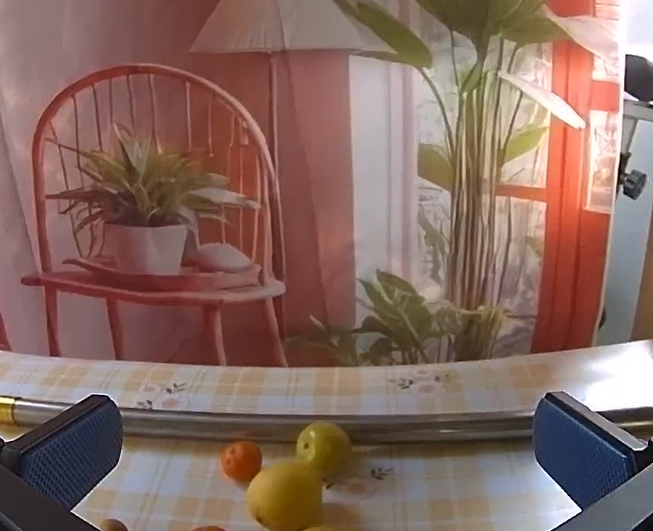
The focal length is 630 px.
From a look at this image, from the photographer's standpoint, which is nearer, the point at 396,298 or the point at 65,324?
the point at 396,298

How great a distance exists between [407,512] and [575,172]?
57.2 cm

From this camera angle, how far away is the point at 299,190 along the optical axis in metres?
0.924

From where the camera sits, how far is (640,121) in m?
1.010

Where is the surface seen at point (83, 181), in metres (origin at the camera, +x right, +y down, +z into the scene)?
(-0.383, -0.131, 0.950)

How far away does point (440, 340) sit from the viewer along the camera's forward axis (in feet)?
3.213

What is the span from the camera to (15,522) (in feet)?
0.219

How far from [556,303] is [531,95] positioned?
316mm

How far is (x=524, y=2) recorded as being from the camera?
2.536ft

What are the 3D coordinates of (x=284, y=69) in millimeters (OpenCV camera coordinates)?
(-57, -270, 848)

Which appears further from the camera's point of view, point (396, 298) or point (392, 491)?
point (396, 298)

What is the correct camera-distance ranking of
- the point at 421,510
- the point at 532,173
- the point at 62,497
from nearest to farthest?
1. the point at 62,497
2. the point at 421,510
3. the point at 532,173

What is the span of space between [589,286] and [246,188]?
537 millimetres

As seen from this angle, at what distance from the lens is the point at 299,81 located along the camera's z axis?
2.802 feet

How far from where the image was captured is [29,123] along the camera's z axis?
917 millimetres

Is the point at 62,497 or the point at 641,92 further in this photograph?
the point at 641,92

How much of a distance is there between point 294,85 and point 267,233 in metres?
0.228

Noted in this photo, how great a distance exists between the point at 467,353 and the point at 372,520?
526mm

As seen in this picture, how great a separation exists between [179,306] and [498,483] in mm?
650

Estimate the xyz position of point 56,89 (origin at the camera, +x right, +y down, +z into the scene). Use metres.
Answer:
(-0.416, -0.268, 0.891)

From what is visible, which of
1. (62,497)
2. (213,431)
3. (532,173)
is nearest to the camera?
(62,497)

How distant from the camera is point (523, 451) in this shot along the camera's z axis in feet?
1.782

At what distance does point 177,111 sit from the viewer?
889mm
